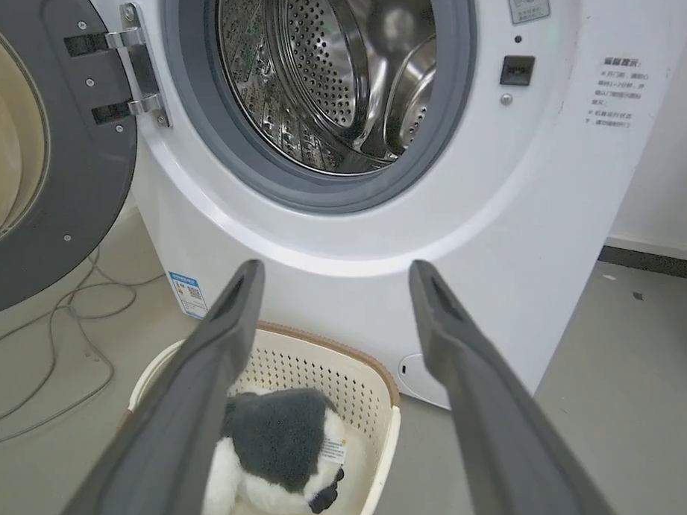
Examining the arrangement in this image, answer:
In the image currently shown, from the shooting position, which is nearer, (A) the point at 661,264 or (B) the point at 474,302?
(B) the point at 474,302

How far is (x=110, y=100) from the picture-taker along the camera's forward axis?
0.40m

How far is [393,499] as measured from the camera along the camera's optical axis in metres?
0.48

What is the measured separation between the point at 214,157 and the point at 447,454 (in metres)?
0.52

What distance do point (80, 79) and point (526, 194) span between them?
465mm

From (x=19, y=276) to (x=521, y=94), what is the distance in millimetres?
569

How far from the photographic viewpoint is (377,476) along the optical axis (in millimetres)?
343

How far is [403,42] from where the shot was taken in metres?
0.64

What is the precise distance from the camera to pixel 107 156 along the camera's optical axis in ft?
1.39

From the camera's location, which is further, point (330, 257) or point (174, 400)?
point (330, 257)

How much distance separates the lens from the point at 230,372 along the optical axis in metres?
0.08

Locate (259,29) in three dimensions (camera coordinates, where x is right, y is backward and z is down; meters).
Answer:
(-0.158, -0.668, -0.429)

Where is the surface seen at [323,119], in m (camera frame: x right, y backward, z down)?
(-0.042, -0.770, -0.293)

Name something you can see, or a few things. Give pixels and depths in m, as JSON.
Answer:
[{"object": "metal hinge", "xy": [139, 65], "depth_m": 0.417}, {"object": "steel drum", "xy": [331, 68], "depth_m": 0.710}]

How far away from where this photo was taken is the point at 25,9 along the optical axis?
0.32 m

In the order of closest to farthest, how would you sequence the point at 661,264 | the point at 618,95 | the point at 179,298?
the point at 618,95
the point at 179,298
the point at 661,264

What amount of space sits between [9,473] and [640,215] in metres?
1.20

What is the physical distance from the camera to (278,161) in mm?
513
